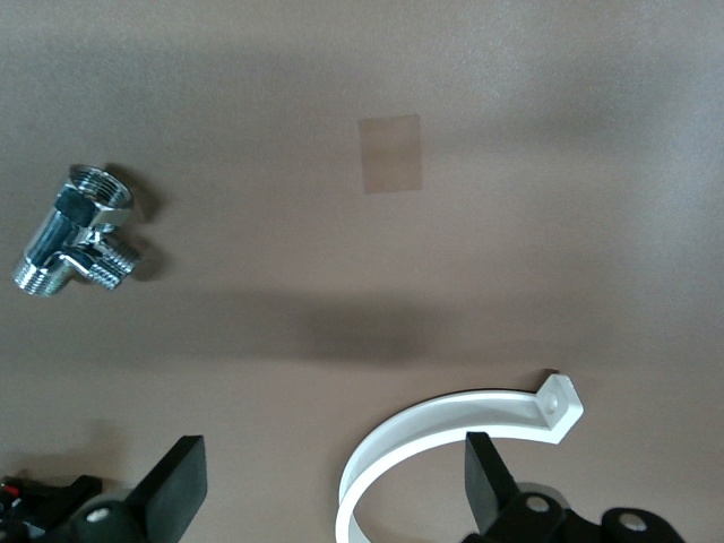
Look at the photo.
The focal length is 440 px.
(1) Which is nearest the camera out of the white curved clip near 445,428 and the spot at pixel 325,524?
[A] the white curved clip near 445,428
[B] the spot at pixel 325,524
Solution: [A] the white curved clip near 445,428
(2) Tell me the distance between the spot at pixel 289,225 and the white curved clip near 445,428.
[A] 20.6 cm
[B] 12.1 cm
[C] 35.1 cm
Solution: [B] 12.1 cm
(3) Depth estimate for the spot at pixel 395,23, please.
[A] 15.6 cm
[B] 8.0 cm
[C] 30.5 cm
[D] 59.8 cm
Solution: [A] 15.6 cm
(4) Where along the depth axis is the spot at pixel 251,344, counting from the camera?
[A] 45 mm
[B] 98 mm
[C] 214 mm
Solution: [C] 214 mm
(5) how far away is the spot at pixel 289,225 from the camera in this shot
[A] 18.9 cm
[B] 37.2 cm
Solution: [A] 18.9 cm
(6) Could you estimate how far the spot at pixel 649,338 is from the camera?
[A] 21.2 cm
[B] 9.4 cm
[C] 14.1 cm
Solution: [A] 21.2 cm
